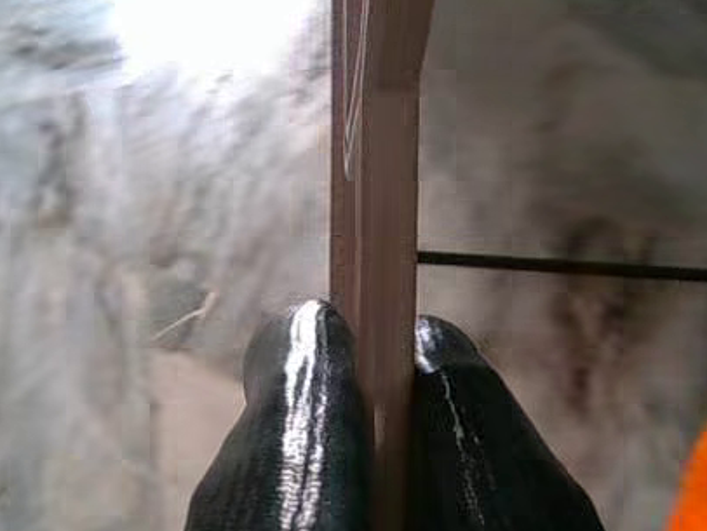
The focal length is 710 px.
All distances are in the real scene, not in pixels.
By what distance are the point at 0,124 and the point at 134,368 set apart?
439 mm

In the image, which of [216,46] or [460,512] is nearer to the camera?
[460,512]

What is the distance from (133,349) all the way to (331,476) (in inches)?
31.72

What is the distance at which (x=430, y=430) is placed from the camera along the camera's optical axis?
0.068 meters

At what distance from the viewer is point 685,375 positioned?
874 millimetres

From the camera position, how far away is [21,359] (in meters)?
0.798

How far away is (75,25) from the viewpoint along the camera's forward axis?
3.607ft

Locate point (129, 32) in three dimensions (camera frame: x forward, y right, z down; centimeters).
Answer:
(110.0, -34.9, -36.2)

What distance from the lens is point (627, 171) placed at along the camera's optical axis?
1026 millimetres

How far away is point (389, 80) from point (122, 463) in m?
0.760

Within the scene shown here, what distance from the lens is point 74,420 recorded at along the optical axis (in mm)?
766

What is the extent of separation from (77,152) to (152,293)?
0.256 m

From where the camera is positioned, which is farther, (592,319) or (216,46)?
(216,46)

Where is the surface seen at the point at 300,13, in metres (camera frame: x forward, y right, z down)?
(1.154, -0.087, -0.400)

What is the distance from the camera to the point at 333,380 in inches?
2.78

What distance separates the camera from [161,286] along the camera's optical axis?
0.866 m

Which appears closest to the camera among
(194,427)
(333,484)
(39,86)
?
(333,484)

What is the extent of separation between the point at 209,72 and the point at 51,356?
19.49 inches

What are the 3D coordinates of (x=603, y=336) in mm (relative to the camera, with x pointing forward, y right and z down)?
(886, 301, 88)

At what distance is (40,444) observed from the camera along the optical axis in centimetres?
74.7

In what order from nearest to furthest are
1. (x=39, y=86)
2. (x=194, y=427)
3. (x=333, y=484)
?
(x=333, y=484) → (x=194, y=427) → (x=39, y=86)

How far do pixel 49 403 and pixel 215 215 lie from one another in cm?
31.8

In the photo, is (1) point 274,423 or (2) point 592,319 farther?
(2) point 592,319
